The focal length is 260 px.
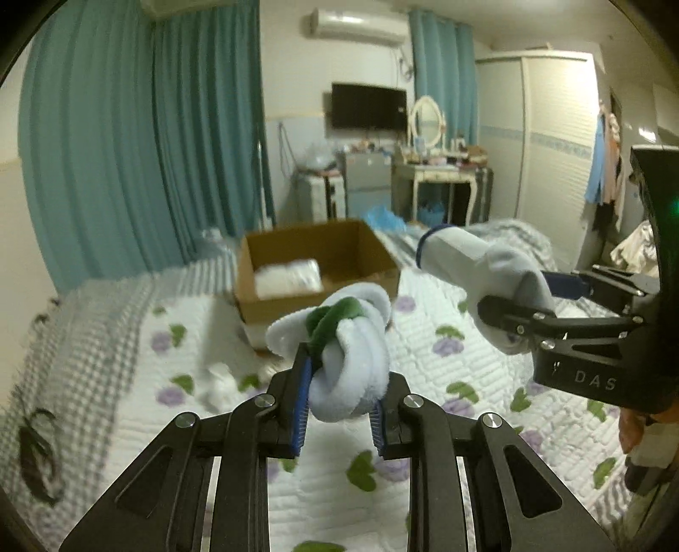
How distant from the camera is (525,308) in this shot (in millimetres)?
117

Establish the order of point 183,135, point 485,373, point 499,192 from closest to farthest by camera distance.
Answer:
point 485,373, point 183,135, point 499,192

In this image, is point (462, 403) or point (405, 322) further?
point (405, 322)

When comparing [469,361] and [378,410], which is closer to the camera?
[378,410]

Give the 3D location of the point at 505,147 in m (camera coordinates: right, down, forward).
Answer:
(1.703, -1.398, 1.975)

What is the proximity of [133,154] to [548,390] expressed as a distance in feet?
6.777

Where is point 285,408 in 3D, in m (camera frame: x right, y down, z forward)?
(-0.016, 0.039, 0.074)

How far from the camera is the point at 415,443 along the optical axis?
6.3 centimetres

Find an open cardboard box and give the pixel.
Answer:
(318,263)

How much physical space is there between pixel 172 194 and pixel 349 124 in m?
1.587

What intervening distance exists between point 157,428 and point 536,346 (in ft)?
1.286

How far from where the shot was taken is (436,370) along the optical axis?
1.103 ft

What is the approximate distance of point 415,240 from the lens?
64.6 cm

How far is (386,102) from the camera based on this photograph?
74.07 inches

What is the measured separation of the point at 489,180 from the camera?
2.159m

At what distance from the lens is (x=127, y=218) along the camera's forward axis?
110.3 cm

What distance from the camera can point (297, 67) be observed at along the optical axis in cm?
159.0

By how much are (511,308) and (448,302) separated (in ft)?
1.133

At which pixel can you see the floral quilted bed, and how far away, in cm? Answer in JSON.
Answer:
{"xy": [488, 365], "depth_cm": 33.3}
